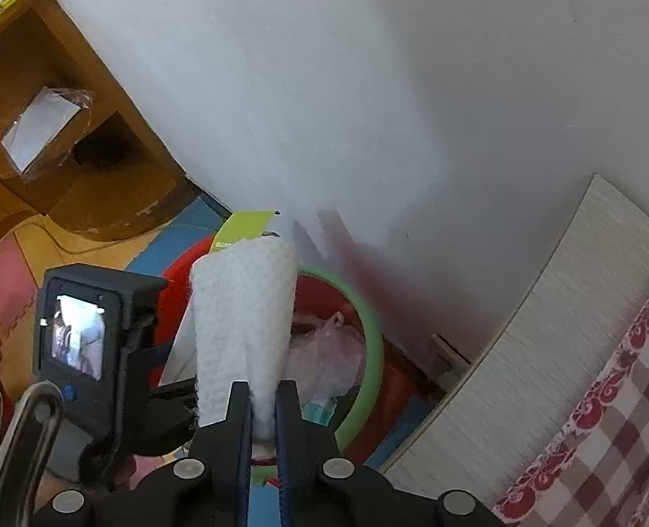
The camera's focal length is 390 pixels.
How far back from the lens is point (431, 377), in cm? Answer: 67.6 centimeters
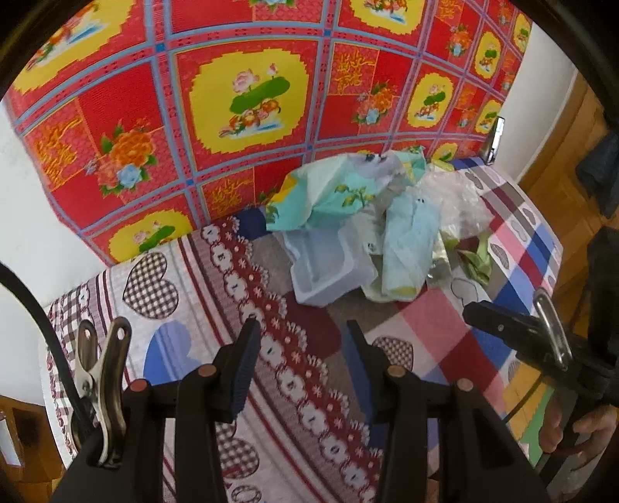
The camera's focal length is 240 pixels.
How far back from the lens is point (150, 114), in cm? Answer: 13.6 centimeters
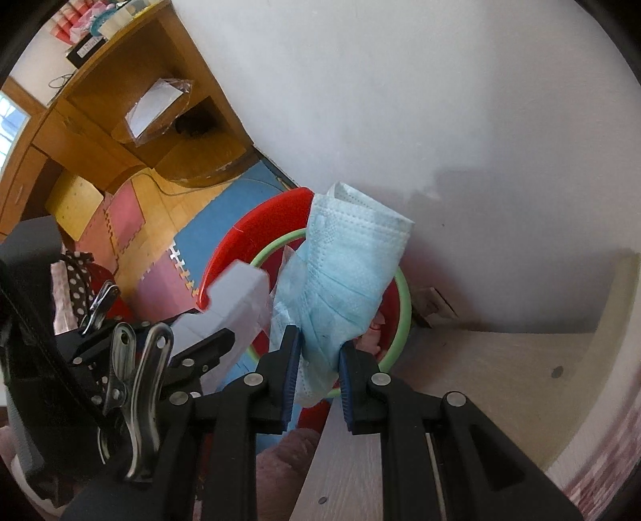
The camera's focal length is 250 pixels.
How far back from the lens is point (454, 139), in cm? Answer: 15.8 centimeters
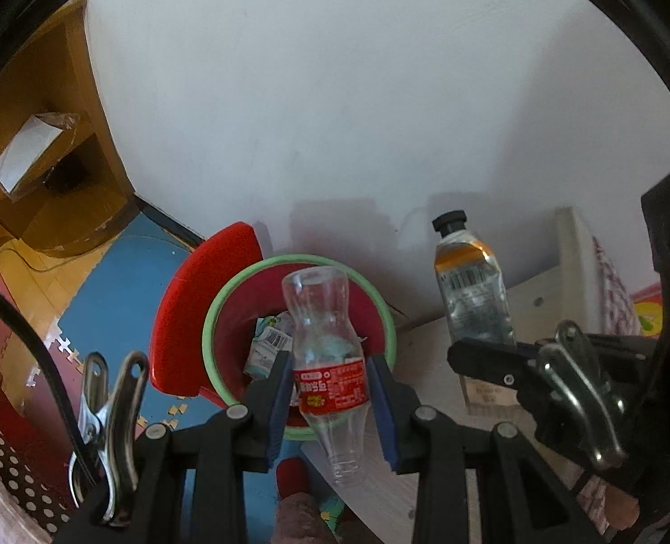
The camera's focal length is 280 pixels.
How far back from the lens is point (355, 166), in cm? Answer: 31.7 centimeters
